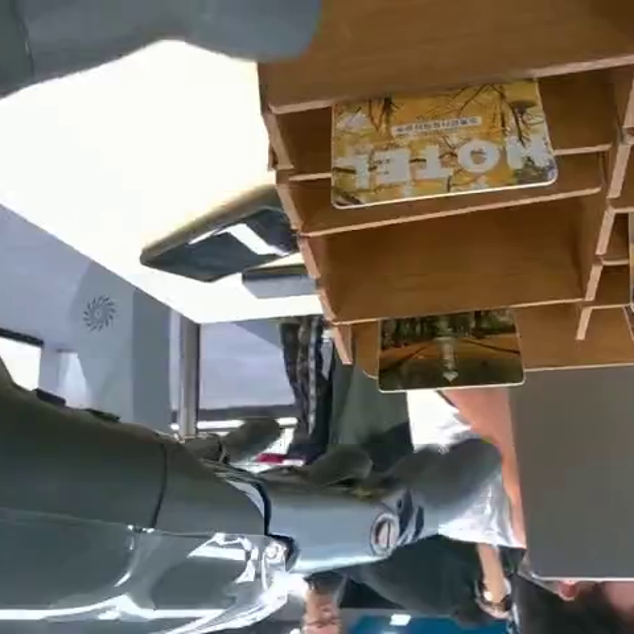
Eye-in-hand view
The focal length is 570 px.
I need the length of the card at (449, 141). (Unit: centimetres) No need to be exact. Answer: I'd put the card at (449, 141) at 5 centimetres.
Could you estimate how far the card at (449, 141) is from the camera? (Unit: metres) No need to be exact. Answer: Depth: 0.15 metres.
